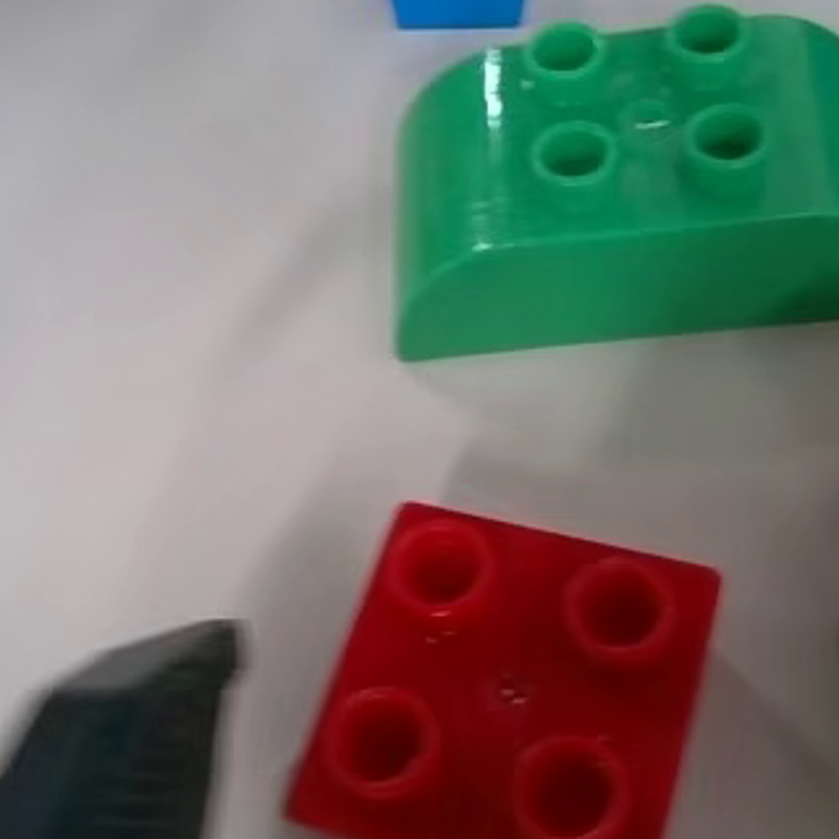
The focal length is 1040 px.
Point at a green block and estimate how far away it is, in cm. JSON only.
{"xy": [685, 176], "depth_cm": 10.9}
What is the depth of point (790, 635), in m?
0.10
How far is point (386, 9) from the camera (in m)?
0.15
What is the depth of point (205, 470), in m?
0.12
